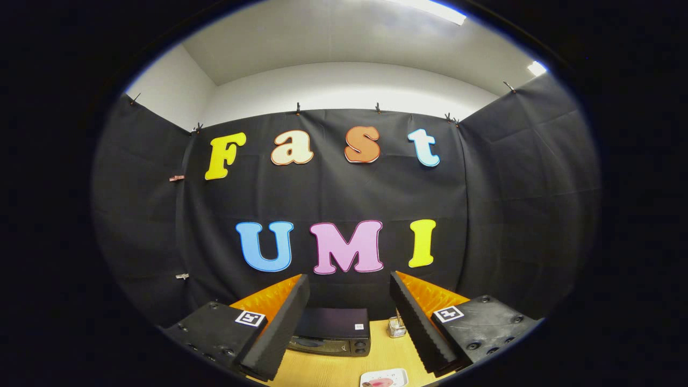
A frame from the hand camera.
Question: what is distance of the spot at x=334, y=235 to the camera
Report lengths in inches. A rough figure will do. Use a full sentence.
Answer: The spot at x=334, y=235 has a depth from the camera of 33 in.

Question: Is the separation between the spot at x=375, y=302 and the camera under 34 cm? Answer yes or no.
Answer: no

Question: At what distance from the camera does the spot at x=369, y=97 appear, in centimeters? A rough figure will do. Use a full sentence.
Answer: The spot at x=369, y=97 has a depth from the camera of 109 cm.

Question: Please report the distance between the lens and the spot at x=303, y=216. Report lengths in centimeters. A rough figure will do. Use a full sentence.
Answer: Measured from the camera, the spot at x=303, y=216 is 85 cm away.

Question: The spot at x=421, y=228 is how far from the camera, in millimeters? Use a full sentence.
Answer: Looking through the camera, the spot at x=421, y=228 is about 892 mm away.

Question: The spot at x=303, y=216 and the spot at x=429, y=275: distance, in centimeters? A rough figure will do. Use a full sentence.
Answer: The segment joining the spot at x=303, y=216 and the spot at x=429, y=275 has a length of 79 cm.

